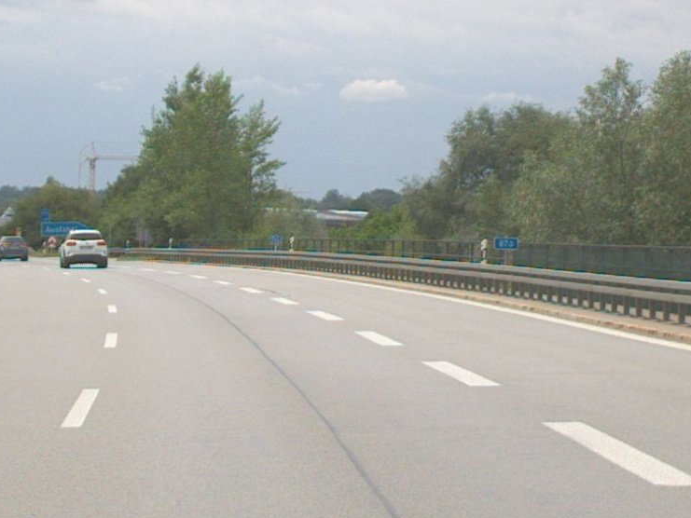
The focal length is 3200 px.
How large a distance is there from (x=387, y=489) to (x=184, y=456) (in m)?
2.60

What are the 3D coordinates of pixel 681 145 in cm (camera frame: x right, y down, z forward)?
(830, -279, 7906)

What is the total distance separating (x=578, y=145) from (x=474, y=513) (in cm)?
6295

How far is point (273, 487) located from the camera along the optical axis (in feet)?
59.9

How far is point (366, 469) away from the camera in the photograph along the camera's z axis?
1958 cm

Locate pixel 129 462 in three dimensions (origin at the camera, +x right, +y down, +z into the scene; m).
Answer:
(-1.37, 1.28, 20.21)

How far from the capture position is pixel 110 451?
838 inches

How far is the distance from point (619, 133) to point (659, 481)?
202 feet

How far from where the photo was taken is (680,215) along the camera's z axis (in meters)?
78.6

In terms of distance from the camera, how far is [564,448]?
69.3 ft

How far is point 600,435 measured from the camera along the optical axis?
22483mm

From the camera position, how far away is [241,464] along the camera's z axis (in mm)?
20204

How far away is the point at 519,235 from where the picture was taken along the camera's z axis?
7296 centimetres

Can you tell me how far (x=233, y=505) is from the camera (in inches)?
677

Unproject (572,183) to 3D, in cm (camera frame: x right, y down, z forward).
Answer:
(566, -189, 7990)
